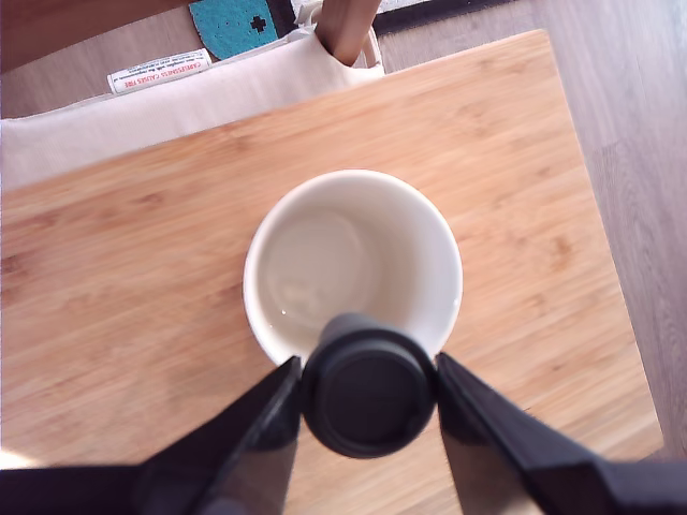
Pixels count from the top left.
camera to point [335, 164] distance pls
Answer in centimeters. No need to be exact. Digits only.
26

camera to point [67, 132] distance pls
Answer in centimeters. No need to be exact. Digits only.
37

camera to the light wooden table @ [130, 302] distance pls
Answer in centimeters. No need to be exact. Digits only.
23

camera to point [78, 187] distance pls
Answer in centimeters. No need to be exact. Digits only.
22

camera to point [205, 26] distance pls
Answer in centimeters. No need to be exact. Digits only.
89

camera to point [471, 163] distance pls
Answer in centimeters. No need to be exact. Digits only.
28

